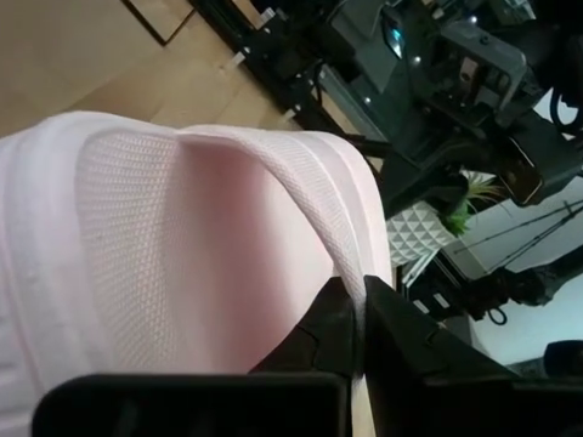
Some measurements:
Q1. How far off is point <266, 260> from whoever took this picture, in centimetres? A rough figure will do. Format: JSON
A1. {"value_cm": 15}

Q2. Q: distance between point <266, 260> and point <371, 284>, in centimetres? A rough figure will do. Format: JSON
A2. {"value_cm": 6}

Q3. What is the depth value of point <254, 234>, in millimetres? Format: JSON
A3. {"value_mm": 149}

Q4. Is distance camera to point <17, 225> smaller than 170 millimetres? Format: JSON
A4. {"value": true}

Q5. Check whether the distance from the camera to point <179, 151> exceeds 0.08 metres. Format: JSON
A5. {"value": true}

